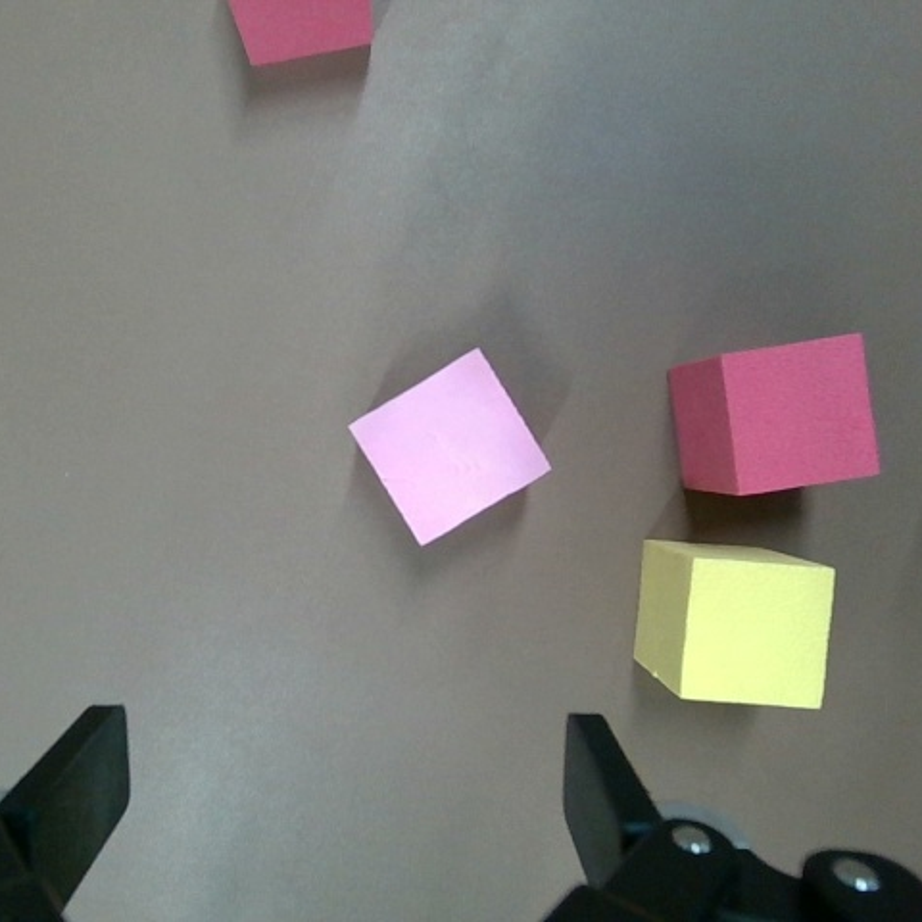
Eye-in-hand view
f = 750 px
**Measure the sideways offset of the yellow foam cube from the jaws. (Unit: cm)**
right by 15.2

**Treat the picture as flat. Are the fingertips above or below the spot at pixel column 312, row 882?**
above

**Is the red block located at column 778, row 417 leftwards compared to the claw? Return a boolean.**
false

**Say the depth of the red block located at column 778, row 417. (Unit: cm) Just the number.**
30.8

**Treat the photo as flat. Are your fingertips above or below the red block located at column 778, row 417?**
below

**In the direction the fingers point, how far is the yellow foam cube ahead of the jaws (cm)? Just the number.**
14.2

